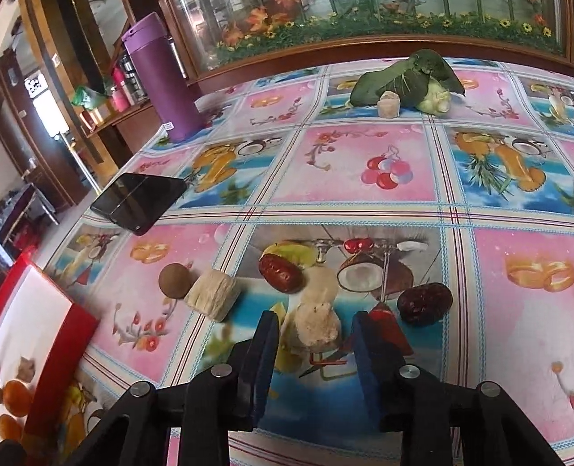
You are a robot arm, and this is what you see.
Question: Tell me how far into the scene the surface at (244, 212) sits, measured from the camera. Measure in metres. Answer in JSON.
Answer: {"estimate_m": 0.217}

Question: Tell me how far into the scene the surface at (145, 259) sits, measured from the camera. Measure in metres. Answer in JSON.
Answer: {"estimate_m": 0.217}

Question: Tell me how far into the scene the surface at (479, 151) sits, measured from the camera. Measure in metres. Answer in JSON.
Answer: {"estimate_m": 0.193}

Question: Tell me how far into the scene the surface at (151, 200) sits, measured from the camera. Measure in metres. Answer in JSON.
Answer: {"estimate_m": 0.270}

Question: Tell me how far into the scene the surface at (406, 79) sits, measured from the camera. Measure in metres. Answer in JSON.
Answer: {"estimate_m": 0.249}

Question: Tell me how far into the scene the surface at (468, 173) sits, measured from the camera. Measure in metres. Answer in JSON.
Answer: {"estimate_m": 0.177}

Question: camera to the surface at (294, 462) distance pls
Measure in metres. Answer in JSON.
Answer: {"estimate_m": 0.089}

